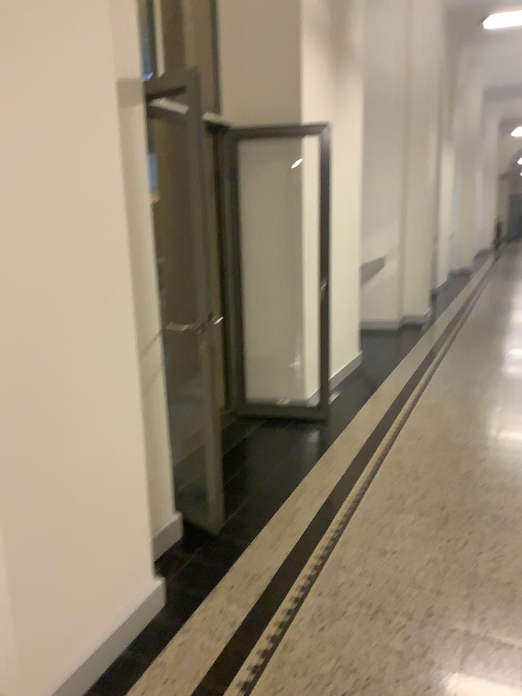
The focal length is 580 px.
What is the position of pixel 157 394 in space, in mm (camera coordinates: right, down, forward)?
(-439, 232, 2480)

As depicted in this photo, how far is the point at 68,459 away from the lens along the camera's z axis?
1827mm

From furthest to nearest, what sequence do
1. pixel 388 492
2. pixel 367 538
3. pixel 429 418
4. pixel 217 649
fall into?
pixel 429 418
pixel 388 492
pixel 367 538
pixel 217 649

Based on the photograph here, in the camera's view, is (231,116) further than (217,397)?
Yes

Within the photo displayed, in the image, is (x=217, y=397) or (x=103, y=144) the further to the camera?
(x=217, y=397)

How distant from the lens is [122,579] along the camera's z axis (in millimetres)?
2113

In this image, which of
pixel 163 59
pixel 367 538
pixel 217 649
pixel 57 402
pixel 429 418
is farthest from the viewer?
pixel 429 418

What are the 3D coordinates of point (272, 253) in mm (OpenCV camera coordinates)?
(89, -650, 4289)

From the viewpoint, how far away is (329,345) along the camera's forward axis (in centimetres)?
453

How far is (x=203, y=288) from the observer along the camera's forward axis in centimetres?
258

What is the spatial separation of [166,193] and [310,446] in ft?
6.43

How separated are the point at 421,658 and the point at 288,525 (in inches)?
40.7

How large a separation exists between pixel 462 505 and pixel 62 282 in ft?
7.91

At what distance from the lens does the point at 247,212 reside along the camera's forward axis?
14.0 ft

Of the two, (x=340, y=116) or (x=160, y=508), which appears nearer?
(x=160, y=508)

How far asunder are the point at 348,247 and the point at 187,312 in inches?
95.9

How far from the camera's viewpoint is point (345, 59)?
4355 mm

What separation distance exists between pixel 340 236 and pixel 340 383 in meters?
1.23

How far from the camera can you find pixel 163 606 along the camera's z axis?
7.66 feet

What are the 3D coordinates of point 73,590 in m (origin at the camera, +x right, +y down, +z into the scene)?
(-0.61, 0.82, 1.89)

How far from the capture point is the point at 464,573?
2527 mm

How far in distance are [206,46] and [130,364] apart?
2.93 m

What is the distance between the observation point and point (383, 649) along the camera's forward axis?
2.06 metres
